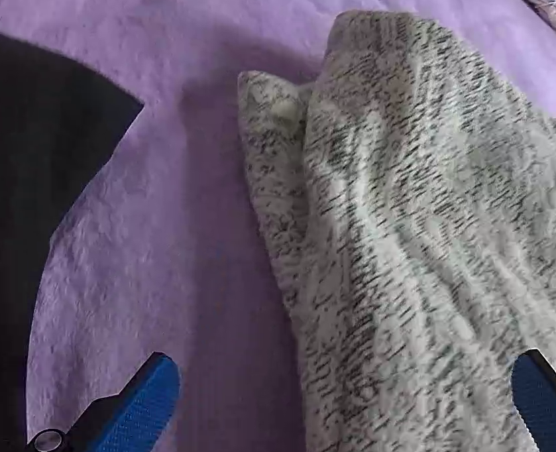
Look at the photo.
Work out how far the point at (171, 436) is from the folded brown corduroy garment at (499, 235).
Folded brown corduroy garment not found
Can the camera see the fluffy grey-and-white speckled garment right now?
Yes
